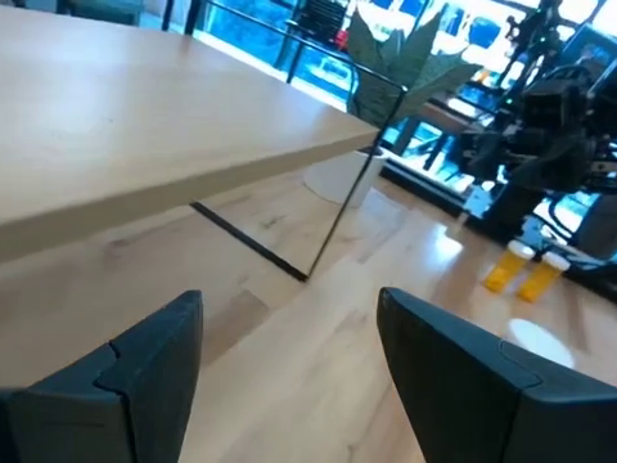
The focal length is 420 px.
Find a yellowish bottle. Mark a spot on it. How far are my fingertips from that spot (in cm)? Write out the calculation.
Where the fingertips would meet: pixel (291, 308), depth ≈ 11.0 cm
Yellowish bottle: pixel (518, 255), depth ≈ 47.1 cm
Forward = object depth − fingertip depth = 47.1 − 11.0 = 36.1 cm
Right of the fingertips ≈ 29.4 cm
Down from the fingertips ≈ 0.3 cm
Straight-line distance = √(forward² + right² + down²) = √(36.1² + 29.4² + 0.3²) = 46.6 cm
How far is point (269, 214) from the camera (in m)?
0.47
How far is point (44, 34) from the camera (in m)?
0.23
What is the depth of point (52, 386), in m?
0.06
